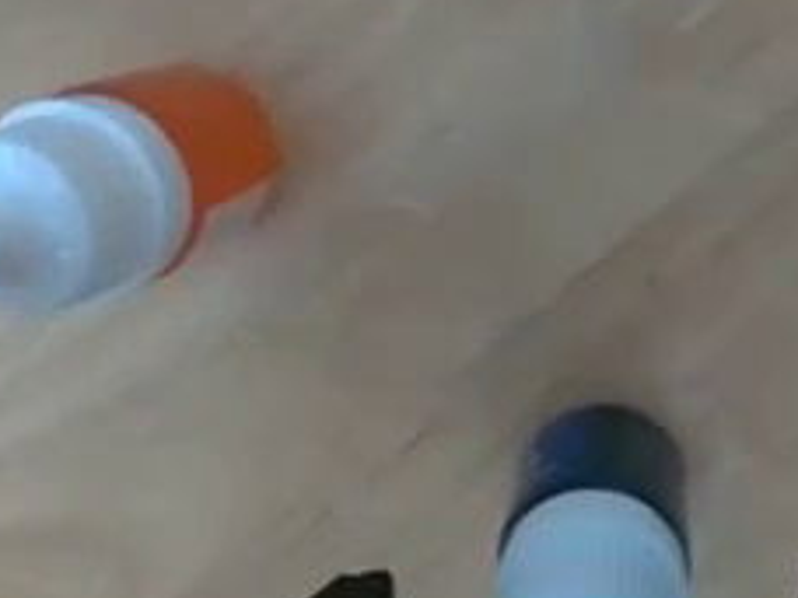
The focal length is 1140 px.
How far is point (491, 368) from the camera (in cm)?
13.2
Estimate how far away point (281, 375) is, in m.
0.136
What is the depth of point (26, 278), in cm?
8.9
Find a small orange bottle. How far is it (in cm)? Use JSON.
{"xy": [117, 173], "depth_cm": 9.5}
